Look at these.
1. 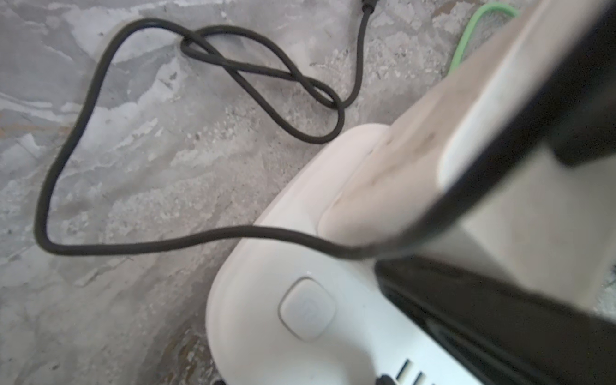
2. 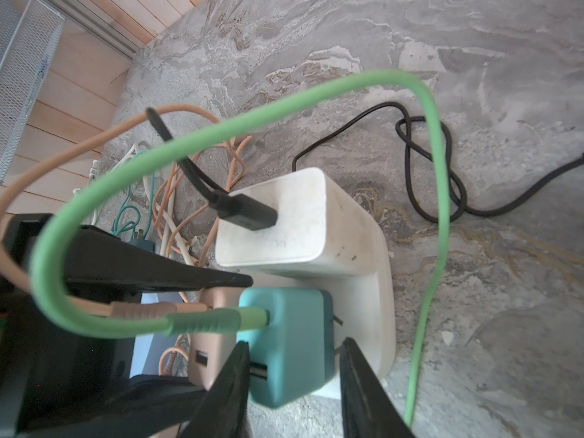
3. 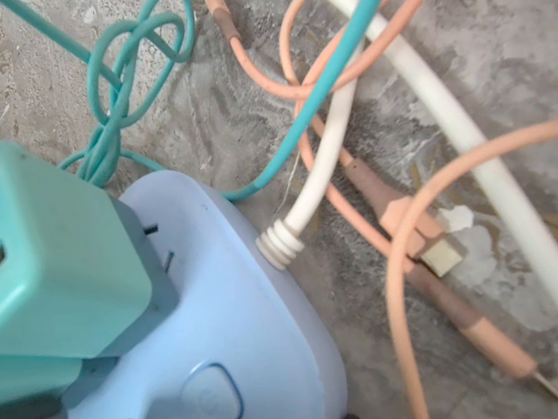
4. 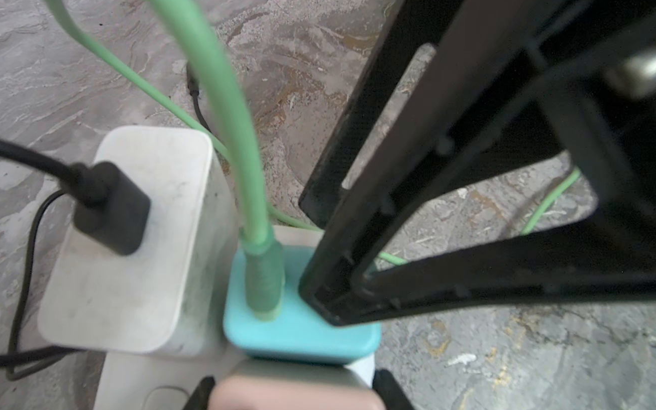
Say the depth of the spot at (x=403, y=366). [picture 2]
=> 13.2cm
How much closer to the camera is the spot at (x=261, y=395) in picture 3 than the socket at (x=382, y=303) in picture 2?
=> 3.8cm
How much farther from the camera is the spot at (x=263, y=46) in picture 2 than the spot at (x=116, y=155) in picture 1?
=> 16.7cm
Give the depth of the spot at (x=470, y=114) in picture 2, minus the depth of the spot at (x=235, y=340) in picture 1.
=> 5.5cm
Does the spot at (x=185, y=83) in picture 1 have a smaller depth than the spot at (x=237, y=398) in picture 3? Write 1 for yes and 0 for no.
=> 0
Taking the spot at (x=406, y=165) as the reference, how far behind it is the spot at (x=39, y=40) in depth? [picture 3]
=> 10.7cm
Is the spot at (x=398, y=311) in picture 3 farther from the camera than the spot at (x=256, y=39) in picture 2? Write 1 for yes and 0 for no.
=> 0
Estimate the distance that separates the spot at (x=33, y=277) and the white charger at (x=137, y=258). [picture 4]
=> 12.6cm
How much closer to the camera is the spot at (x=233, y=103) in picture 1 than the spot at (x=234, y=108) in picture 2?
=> 15.7cm
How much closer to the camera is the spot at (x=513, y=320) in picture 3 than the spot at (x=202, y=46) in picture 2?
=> 27.9cm
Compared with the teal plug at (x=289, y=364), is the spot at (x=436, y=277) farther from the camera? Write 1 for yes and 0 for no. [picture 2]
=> 1
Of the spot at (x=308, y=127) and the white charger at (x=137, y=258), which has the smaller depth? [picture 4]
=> the white charger at (x=137, y=258)
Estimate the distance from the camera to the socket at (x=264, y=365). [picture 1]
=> 8.5cm
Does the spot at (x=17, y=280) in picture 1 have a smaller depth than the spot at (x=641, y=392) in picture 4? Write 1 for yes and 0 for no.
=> 1
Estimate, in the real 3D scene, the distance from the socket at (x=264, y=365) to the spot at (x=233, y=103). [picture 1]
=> 9.0cm
